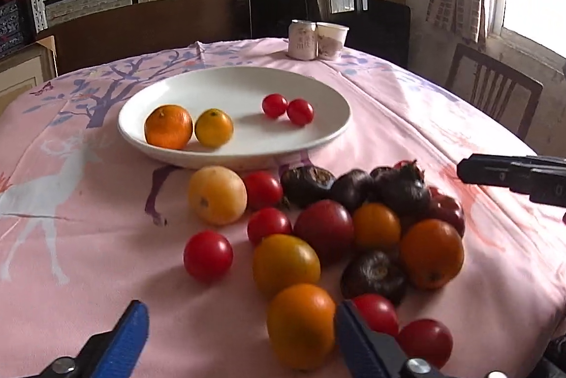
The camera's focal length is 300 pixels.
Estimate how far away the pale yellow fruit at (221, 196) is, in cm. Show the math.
Physical size ≈ 4.1 cm
Opposite edges: (187, 196), (246, 196)
Apparent size = 246 − 187 = 59 px
Depth = focal length × physical size ÷ apparent size = 300 × 4.1 ÷ 59 = 20.8 cm
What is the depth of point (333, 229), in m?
0.176
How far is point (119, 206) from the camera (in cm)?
23.8
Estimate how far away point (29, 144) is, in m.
0.329
